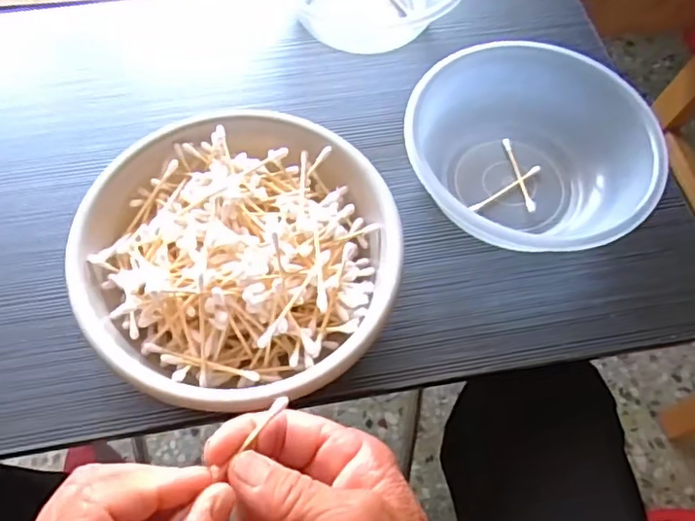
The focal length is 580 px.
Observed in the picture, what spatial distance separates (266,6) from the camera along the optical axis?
1.751 ft

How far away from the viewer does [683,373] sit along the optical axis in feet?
2.971

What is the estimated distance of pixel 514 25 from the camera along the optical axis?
0.531 m

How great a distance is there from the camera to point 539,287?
409mm

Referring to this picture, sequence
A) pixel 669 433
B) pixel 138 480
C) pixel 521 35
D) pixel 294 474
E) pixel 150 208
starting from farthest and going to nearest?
pixel 669 433 → pixel 521 35 → pixel 150 208 → pixel 294 474 → pixel 138 480

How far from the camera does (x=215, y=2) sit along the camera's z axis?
536mm

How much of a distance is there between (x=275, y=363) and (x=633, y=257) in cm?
26.1

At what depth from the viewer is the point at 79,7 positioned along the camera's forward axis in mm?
517

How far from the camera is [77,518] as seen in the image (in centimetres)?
19.7

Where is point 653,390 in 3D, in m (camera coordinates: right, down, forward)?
(0.454, 0.193, 0.887)

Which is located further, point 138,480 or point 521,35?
point 521,35

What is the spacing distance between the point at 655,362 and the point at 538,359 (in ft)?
2.060

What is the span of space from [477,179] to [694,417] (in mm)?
583

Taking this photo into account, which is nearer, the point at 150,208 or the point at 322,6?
the point at 150,208

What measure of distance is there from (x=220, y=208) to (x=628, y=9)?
53.2cm

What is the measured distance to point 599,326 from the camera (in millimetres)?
395

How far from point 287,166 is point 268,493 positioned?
213 mm

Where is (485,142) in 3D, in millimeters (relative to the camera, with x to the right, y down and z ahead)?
(107, -92, 460)

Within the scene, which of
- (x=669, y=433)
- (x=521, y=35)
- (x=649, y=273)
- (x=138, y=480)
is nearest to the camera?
(x=138, y=480)

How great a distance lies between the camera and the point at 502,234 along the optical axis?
394 millimetres

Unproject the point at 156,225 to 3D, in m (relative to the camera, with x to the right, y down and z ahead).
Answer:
(-0.115, -0.021, 0.345)

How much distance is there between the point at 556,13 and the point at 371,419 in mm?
581
